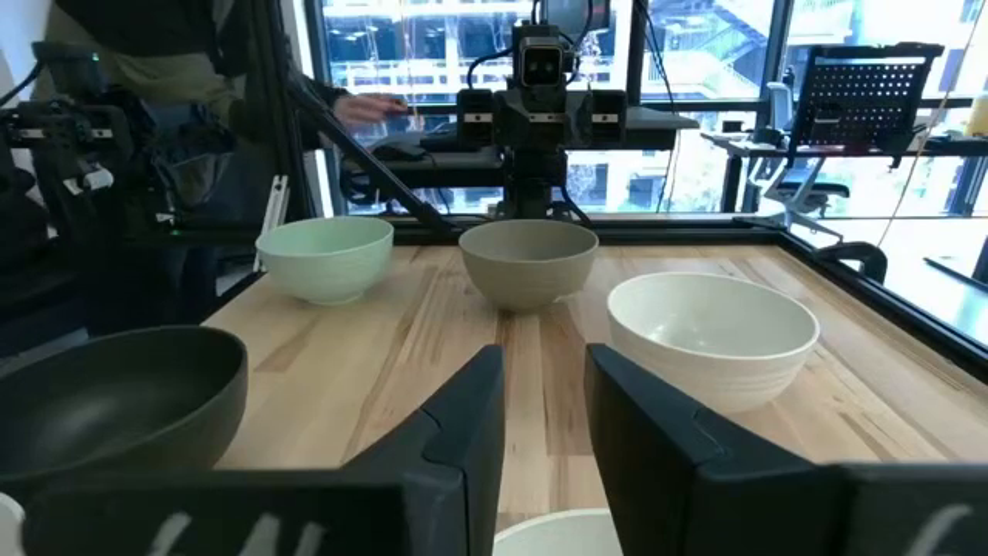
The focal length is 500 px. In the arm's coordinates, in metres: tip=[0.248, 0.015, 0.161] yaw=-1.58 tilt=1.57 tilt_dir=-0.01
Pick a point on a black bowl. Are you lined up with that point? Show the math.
Black bowl: pixel (128, 403)
Where the gripper would land if it went straight down: below the picture
Offset right in the picture ~ -0.273 m
Offset up in the picture ~ 0.196 m
Picture right, in the arm's axes = (cos(yaw), sin(yaw)) = (cos(-1.58), sin(-1.58)) = (-0.009, -1.000)
Picture up, in the arm's axes = (-sin(yaw), cos(yaw)) = (1.000, -0.009)
Move = offset right * picture right + offset up * picture up = -0.273 * (-0.009, -1.000) + 0.196 * (1.000, -0.009) = (0.198, 0.271) m
New position = tip + move = (0.248, 0.015) + (0.198, 0.271) = (0.446, 0.286) m
Distance to move = sqrt(0.198**2 + 0.271**2) = 0.336 m
Lined up (within 0.02 m)? 0.336 >= 0.02, so no
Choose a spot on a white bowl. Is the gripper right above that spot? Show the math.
White bowl: pixel (567, 533)
Where the gripper would land if it went straight down: below the picture
Offset right in the picture ~ 0.017 m
Offset up in the picture ~ 0.068 m
Picture right, in the arm's axes = (cos(yaw), sin(yaw)) = (cos(-1.58), sin(-1.58)) = (-0.009, -1.000)
Picture up, in the arm's axes = (-sin(yaw), cos(yaw)) = (1.000, -0.009)
Move = offset right * picture right + offset up * picture up = 0.017 * (-0.009, -1.000) + 0.068 * (1.000, -0.009) = (0.068, -0.018) m
New position = tip + move = (0.248, 0.015) + (0.068, -0.018) = (0.316, -0.003) m
Distance to move = sqrt(0.068**2 + (-0.018)**2) = 0.070 m
Lined up (within 0.02 m)? 0.070 >= 0.02, so no
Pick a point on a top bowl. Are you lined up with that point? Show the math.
Top bowl: pixel (536, 267)
Where the gripper would land if it went straight down: below the picture
Offset right in the picture ~ 0.021 m
Offset up in the picture ~ 0.371 m
Picture right, in the arm's axes = (cos(yaw), sin(yaw)) = (cos(-1.58), sin(-1.58)) = (-0.009, -1.000)
Picture up, in the arm's axes = (-sin(yaw), cos(yaw)) = (1.000, -0.009)
Move = offset right * picture right + offset up * picture up = 0.021 * (-0.009, -1.000) + 0.371 * (1.000, -0.009) = (0.371, -0.024) m
New position = tip + move = (0.248, 0.015) + (0.371, -0.024) = (0.619, -0.009) m
Distance to move = sqrt(0.371**2 + (-0.024)**2) = 0.372 m
Lined up (within 0.02 m)? 0.372 >= 0.02, so no
